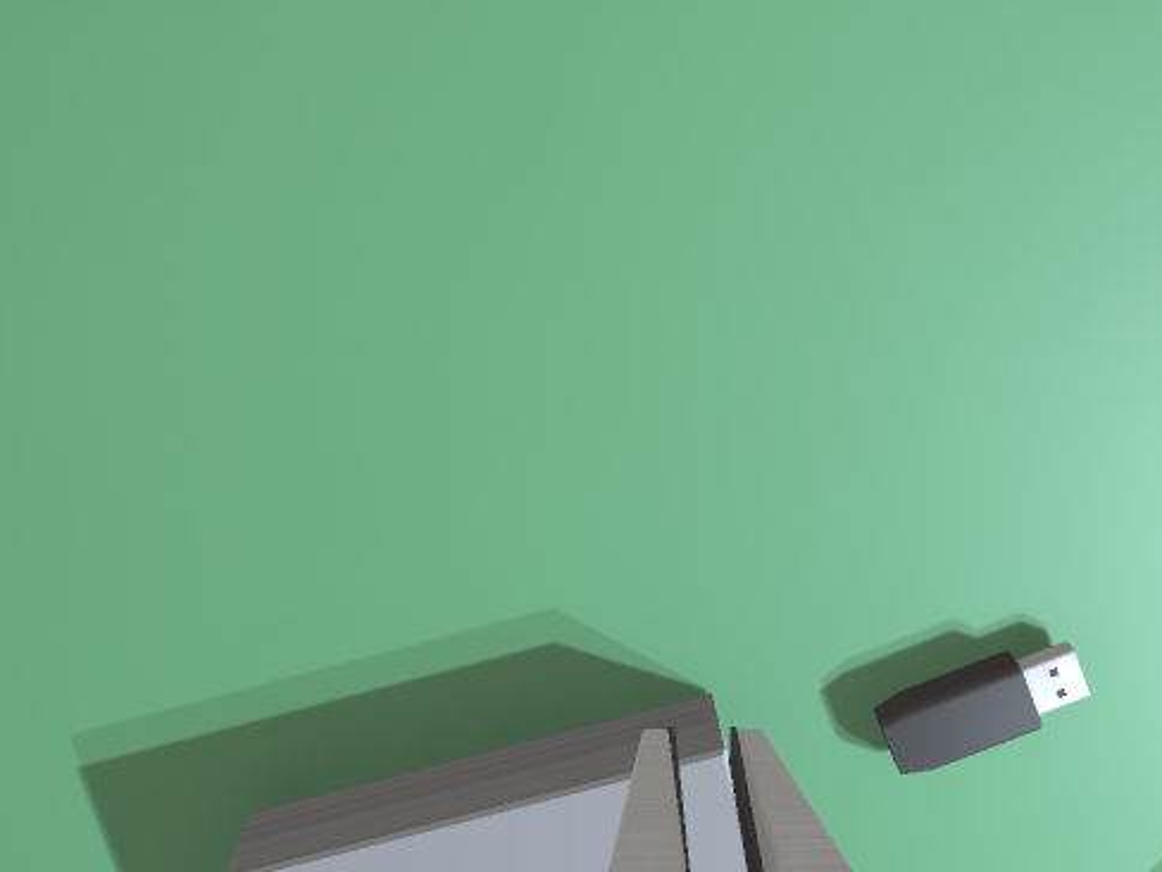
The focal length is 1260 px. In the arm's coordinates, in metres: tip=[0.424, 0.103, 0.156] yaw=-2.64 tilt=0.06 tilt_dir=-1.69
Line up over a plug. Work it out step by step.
Plug: pixel (977, 706)
Going straight down, the gripper lands at: (639, 448)
Error right in the image: about 0.062 m
Error up in the image: about -0.048 m
Image right, in the arm's axes = (cos(yaw), sin(yaw)) = (cos(-2.64), sin(-2.64)) = (-0.877, -0.481)
Image up, in the arm's axes = (-sin(yaw), cos(yaw)) = (0.481, -0.877)
Move = error right * image right + error up * image up = 0.062 * (-0.877, -0.481) + (-0.048) * (0.481, -0.877) = (-0.077, 0.012) m
Target = tip + move = (0.424, 0.103) + (-0.077, 0.012) = (0.347, 0.115) m
Distance to move = sqrt((-0.077)^2 + 0.012^2) = 0.078 m
Lined up before the move (within 0.02 m)? 0.078 >= 0.02, so no
